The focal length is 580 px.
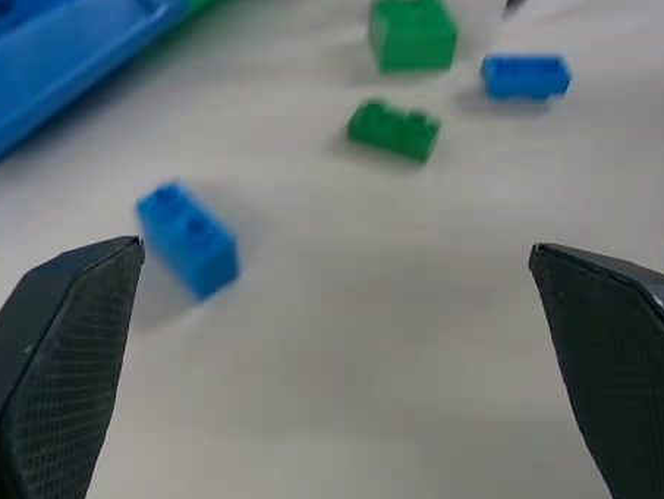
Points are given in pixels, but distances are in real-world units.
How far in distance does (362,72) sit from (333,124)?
0.128ft

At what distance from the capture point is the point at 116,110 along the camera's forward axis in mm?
232

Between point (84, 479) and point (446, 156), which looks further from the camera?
point (446, 156)

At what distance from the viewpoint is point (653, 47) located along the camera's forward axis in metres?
0.269

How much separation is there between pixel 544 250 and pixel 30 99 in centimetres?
16.9

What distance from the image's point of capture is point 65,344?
6.7 centimetres

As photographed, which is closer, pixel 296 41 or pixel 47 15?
pixel 47 15

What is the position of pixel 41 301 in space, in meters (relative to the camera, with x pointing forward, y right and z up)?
(0.069, -0.036, -0.006)

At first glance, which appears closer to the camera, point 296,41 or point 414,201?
point 414,201

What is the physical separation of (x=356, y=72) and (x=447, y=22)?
44 mm

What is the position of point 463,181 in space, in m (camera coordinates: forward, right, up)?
(0.211, 0.047, 0.025)

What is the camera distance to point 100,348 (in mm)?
79

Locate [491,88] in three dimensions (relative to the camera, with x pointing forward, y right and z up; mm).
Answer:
(239, 66, 66)

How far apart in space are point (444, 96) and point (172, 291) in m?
0.142

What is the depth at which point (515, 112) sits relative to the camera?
238 millimetres

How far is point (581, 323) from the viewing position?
0.090m

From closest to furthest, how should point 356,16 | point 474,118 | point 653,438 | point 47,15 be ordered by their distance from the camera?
point 653,438
point 47,15
point 474,118
point 356,16

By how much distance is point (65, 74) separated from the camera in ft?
0.637

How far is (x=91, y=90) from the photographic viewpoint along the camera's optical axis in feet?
0.786

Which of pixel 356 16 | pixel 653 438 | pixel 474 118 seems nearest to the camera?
pixel 653 438

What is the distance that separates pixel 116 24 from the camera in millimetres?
209

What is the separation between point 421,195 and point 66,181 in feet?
0.423

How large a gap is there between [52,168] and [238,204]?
7.5cm
